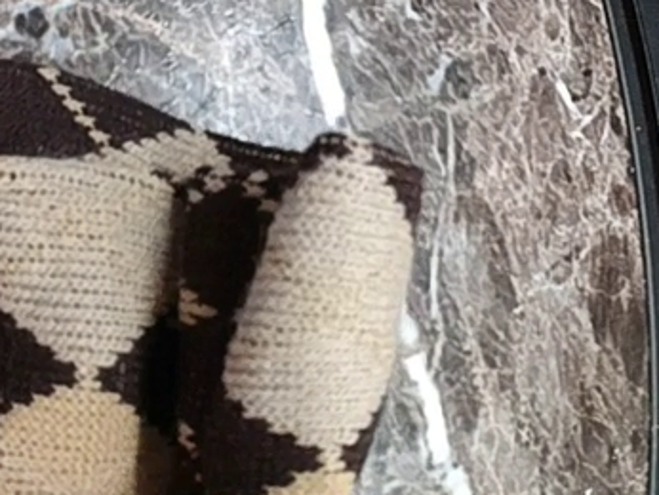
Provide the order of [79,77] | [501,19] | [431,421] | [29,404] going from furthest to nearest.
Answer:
[501,19], [431,421], [79,77], [29,404]

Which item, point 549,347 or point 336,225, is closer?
point 336,225

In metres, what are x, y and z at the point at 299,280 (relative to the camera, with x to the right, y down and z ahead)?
(-0.004, 0.004, 0.080)

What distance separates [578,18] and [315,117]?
0.094 metres

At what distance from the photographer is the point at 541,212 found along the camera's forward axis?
15.0 cm

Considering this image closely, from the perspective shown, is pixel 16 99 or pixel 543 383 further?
pixel 543 383

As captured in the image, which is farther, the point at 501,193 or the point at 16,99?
the point at 501,193

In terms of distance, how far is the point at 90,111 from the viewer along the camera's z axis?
0.304 feet

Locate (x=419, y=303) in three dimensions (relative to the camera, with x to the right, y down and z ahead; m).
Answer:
(0.018, 0.011, 0.130)

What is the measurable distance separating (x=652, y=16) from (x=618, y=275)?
9.0 centimetres

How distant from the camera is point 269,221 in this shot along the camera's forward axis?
8.5 cm

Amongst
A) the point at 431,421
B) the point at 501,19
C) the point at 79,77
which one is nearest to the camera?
the point at 79,77

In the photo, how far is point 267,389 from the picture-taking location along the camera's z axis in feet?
0.256

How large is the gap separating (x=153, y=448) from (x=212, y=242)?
0.099ft

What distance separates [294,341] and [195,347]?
0.015 metres

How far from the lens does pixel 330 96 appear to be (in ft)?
0.406

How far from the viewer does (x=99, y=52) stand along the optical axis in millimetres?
102

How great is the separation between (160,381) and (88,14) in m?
0.063

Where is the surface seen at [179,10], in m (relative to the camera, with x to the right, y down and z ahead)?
(-0.027, -0.043, 0.110)

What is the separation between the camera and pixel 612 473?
0.518 feet

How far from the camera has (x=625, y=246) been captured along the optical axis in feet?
0.544

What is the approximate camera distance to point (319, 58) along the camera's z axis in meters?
0.123

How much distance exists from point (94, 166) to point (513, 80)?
0.340 feet
